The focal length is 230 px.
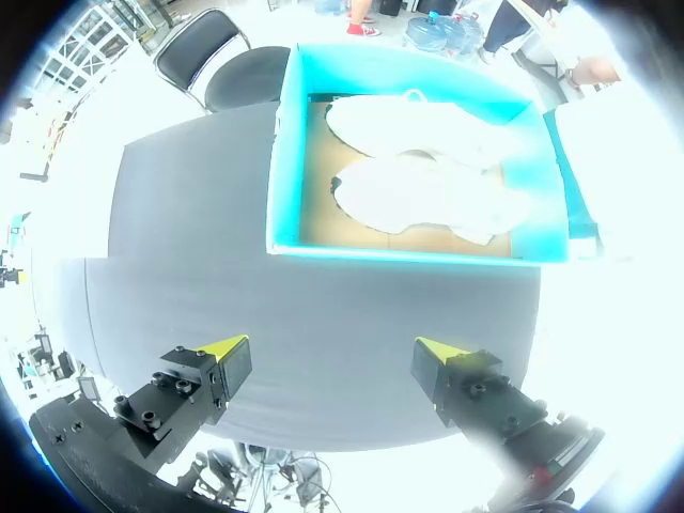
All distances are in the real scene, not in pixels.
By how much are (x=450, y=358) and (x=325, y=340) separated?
28.9 centimetres

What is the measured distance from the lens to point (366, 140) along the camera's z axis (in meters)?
0.301

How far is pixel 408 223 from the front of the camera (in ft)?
1.031

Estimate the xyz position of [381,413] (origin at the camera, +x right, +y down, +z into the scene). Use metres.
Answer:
(0.089, 0.294, 0.352)

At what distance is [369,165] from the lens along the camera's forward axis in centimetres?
29.3

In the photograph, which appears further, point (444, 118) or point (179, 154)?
point (179, 154)

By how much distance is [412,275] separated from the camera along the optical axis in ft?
1.137

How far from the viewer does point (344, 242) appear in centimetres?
34.0

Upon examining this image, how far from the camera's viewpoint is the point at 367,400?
351mm

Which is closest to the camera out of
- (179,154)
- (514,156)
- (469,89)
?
(469,89)

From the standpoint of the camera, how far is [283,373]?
34.9 cm

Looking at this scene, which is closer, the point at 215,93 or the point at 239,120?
the point at 239,120

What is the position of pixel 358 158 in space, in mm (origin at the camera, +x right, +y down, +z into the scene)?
(39, -162, 337)

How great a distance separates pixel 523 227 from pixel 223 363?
1.497 ft

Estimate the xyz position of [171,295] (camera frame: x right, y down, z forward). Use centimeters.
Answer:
(-31.2, 6.9, 34.6)

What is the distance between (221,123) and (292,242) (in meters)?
0.304

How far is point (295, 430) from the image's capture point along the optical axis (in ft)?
1.153

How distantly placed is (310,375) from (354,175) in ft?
1.065

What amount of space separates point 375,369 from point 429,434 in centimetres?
24.4

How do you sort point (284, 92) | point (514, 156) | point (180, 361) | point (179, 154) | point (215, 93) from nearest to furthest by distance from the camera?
point (180, 361) → point (284, 92) → point (514, 156) → point (179, 154) → point (215, 93)

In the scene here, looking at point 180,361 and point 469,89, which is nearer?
point 180,361

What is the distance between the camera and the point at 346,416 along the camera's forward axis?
35.1cm

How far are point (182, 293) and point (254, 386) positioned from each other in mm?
218
